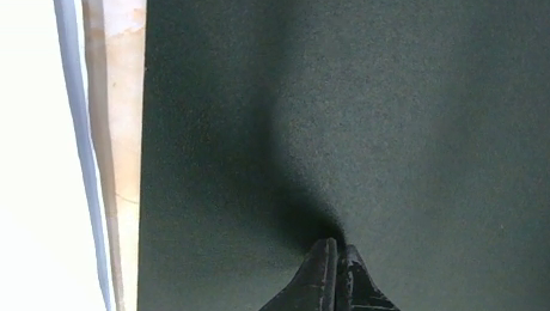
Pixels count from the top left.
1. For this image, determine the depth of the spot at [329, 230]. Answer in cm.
14.7 cm
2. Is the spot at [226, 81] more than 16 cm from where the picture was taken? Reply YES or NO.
NO
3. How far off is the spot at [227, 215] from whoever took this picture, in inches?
5.5 in
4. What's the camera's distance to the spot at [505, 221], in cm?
15.7 cm
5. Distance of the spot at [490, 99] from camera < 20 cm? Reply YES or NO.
YES
